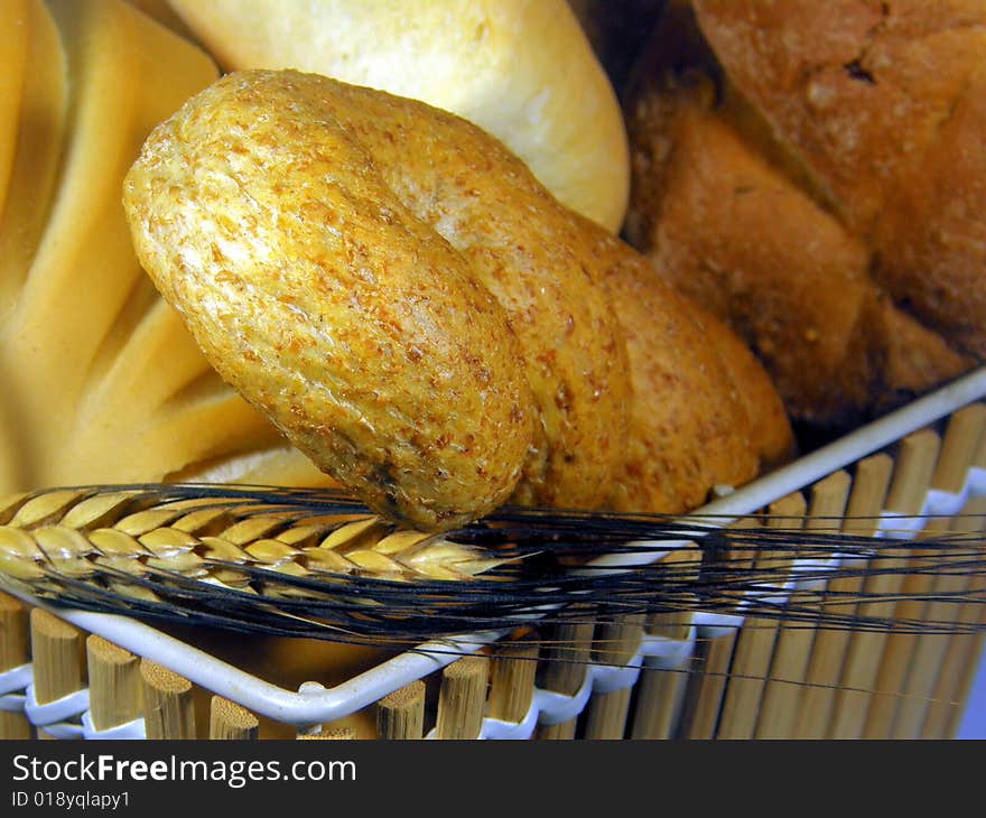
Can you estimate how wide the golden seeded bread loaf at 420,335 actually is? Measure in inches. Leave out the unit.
2.3
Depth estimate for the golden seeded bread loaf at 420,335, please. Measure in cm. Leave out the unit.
23.9
